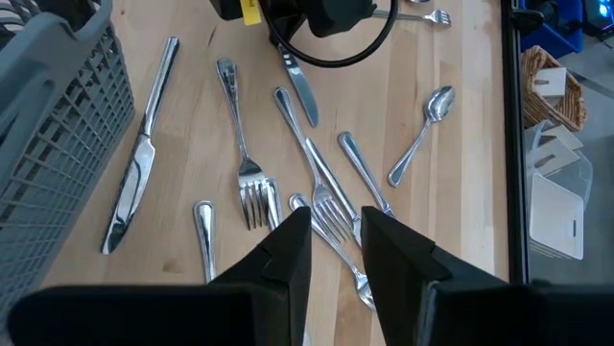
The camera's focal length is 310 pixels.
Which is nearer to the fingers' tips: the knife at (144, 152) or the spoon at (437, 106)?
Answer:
Measured against the knife at (144, 152) and the spoon at (437, 106), the gripper tips sit closer to the knife.
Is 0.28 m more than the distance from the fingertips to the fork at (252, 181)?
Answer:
yes
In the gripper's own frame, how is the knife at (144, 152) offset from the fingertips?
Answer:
The hand-frame displacement from the fingertips to the knife at (144, 152) is 0.165 m left, 0.032 m down and 0.187 m forward.
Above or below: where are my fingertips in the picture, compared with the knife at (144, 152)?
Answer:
In the picture, the fingertips are below the knife at (144, 152).
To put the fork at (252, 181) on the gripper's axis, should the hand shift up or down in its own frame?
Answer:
In the gripper's own frame, the vertical direction toward the fork at (252, 181) is down.
